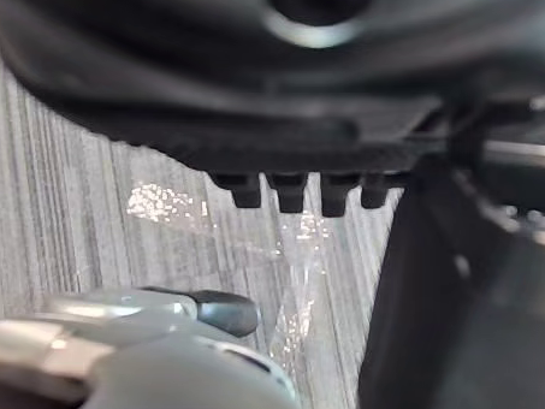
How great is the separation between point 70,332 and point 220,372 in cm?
11.8

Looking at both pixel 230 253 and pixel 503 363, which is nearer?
pixel 503 363

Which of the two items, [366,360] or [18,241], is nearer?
[366,360]

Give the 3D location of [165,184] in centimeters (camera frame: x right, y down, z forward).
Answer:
(-17.1, -3.0, 61.0)

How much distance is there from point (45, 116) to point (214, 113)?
671mm

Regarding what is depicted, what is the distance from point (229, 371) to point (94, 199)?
0.547 metres

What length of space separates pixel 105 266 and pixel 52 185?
0.491 ft

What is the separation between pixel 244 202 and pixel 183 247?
483 millimetres

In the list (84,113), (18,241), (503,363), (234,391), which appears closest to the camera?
(503,363)

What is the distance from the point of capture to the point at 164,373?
9.7 centimetres

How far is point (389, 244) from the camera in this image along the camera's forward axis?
63 millimetres

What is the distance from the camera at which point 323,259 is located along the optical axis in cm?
61.5

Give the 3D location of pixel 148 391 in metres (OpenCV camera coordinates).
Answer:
(-0.030, 0.046, 0.087)

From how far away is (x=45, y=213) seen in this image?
0.591 metres

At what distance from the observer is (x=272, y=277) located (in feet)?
1.960

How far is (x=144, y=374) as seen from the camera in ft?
0.313

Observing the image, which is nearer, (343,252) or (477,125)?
(477,125)

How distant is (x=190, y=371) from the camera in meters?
0.101

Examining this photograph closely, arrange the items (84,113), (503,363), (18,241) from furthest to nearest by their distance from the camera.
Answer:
(18,241), (84,113), (503,363)

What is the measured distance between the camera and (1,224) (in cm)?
58.4

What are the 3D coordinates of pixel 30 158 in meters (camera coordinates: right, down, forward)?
(-0.371, -0.068, 0.608)

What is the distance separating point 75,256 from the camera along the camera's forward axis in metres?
0.578

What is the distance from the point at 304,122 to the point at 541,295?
0.122 feet
